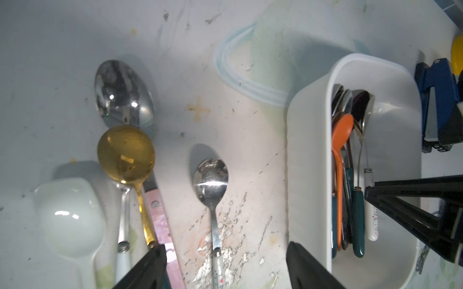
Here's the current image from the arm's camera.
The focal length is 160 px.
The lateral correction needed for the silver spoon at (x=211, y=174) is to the left.
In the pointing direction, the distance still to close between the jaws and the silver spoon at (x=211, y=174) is 64 mm.
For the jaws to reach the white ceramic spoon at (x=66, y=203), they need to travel 118 mm to the left, 4 mm up and 29 mm forward.
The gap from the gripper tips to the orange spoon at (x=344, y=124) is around 197 mm.
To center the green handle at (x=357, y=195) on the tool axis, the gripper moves 181 mm to the right and 62 mm down.
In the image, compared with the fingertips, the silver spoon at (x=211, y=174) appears higher.
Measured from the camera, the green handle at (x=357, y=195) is 224 mm away.
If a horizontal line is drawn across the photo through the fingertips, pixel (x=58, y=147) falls above it.
